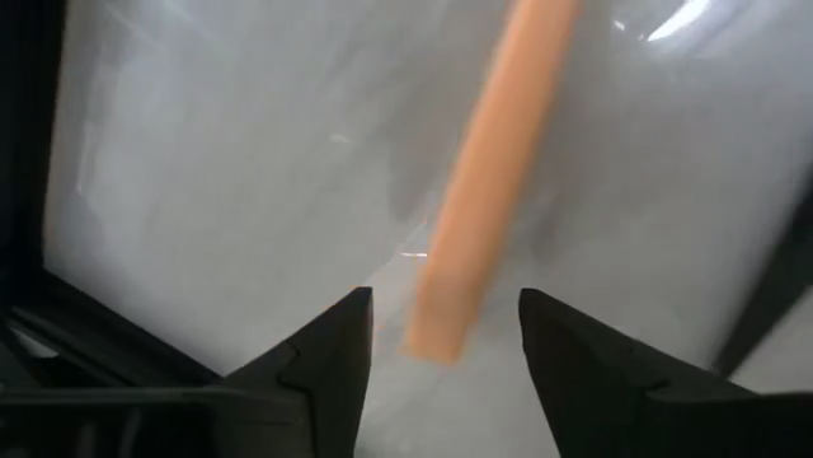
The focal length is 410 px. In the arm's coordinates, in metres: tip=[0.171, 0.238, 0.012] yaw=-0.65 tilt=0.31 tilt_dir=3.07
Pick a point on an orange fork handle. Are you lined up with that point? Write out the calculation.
Orange fork handle: at (482, 191)
Where the gripper would land: (456, 275)
Gap right in the picture ≈ 0.004 m
Gap up in the picture ≈ 0.027 m
Picture right, in the arm's axes = (cos(yaw), sin(yaw)) = (cos(-0.65), sin(-0.65)) = (0.796, -0.605)
Picture up, in the arm's axes = (-sin(yaw), cos(yaw)) = (0.605, 0.796)
Move = gap right × picture right + gap up × picture up = 0.004 × (0.796, -0.605) + 0.027 × (0.605, 0.796) = (0.020, 0.019) m
New position = tip + move = (0.171, 0.238) + (0.020, 0.019) = (0.191, 0.257) m
Distance to move = √(0.020² + 0.019²) = 0.028 m
Lined up (within 0.02 m)? 0.028 ≥ 0.02, so no
